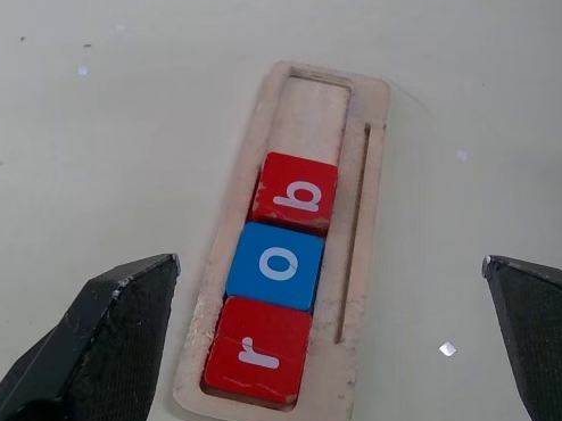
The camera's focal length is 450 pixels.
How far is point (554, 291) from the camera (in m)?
0.077
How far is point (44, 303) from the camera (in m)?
0.160
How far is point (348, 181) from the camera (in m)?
0.192
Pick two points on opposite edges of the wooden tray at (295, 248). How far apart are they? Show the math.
Actual size: about 6.0 cm
Edges: (217, 232), (370, 264)
Size in pixels = sqrt((370 - 217)^2 + (264 - 232)^2) = 156 px
